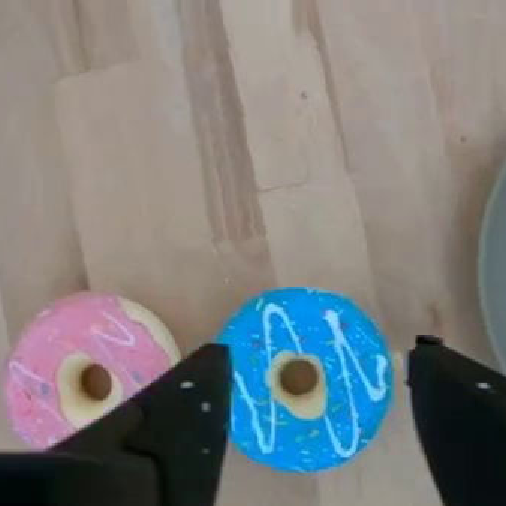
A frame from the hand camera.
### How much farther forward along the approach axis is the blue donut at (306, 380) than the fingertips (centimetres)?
Roughly 9.1 cm.

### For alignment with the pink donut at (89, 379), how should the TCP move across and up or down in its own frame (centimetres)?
Left 9.6 cm / down 7.1 cm.

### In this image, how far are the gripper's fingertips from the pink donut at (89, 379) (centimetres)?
Roughly 15.4 cm.

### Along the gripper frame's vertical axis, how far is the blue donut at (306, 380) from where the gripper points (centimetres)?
Down 6.7 cm.

